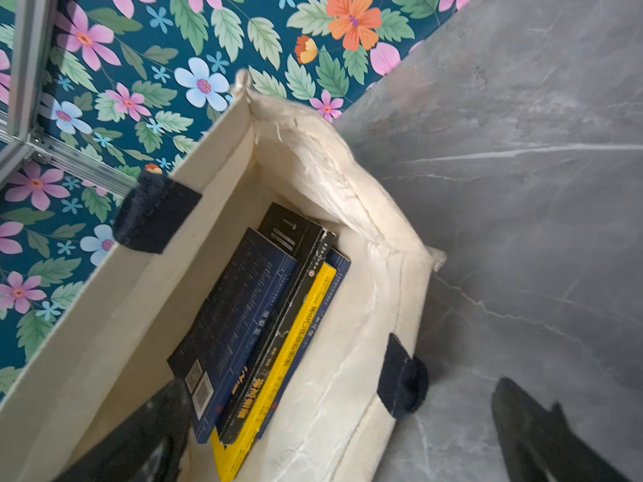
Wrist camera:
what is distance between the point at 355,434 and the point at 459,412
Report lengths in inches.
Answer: 2.6in
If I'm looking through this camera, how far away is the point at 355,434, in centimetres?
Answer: 20.0cm
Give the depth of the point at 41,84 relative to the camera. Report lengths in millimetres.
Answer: 521mm
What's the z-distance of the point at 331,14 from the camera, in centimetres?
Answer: 38.7cm
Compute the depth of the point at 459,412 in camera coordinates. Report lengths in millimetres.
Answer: 183mm
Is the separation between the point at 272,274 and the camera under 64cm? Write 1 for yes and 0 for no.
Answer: 1
